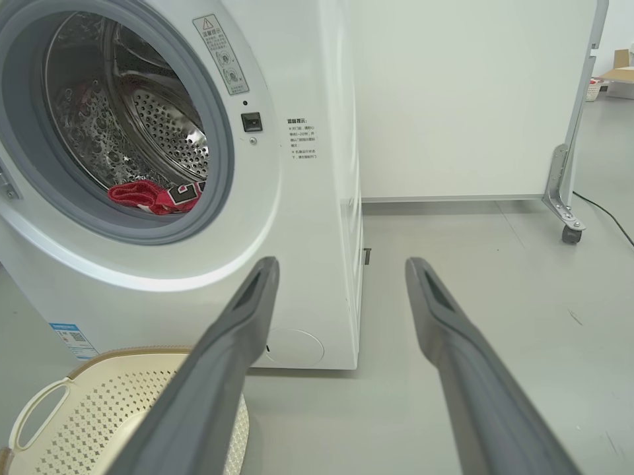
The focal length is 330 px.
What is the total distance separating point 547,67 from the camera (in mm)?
748

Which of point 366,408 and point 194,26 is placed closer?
point 194,26

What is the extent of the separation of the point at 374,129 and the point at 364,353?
60.5cm

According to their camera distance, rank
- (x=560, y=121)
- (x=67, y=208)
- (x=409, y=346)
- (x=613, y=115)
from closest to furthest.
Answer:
1. (x=67, y=208)
2. (x=409, y=346)
3. (x=560, y=121)
4. (x=613, y=115)

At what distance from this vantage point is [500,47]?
743 millimetres

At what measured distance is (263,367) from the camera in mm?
586

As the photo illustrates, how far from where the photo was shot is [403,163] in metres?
0.96

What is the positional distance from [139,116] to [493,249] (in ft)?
3.10

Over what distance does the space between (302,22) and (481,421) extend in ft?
1.09

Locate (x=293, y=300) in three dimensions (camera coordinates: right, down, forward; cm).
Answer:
(-3.4, 9.4, 48.7)

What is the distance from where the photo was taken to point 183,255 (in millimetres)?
487

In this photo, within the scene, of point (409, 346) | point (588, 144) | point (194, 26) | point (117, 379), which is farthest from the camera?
point (588, 144)

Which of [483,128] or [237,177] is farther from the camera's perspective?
[483,128]

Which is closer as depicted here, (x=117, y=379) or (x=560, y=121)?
(x=117, y=379)

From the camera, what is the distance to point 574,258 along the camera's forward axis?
798mm

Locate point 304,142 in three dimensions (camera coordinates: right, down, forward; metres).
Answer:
(-0.013, -0.103, 0.353)

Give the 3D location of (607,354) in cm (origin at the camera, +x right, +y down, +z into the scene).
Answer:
(53.4, 21.6, 56.0)

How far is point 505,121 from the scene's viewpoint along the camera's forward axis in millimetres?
839

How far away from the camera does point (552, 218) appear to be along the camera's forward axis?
0.96 metres

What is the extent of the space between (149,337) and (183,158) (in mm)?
424

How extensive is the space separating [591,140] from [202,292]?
1861mm

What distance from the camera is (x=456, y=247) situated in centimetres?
88.8

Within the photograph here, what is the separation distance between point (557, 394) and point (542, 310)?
0.681 feet
